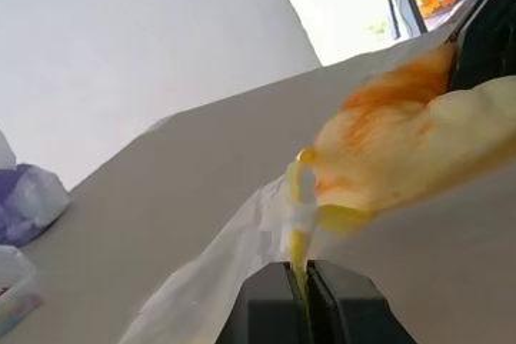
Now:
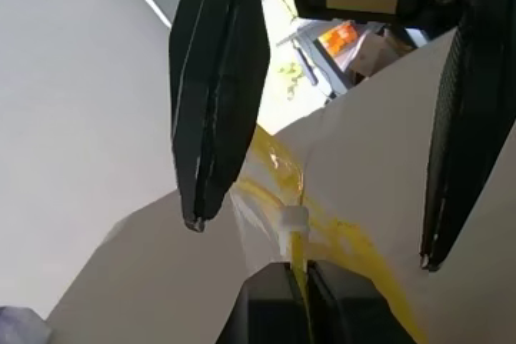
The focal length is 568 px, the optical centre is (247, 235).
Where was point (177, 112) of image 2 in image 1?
moved
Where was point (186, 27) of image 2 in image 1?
moved
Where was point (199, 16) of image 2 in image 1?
moved
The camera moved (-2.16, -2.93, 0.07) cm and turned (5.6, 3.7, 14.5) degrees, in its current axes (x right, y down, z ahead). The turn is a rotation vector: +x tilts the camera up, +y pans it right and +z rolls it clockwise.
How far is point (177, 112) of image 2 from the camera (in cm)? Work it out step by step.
In image 1: it moved, so can't triangulate
Estimated depth ≈ 12.5 cm
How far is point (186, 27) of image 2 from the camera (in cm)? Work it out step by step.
In image 1: it moved, so can't triangulate
Estimated depth ≈ 12.8 cm
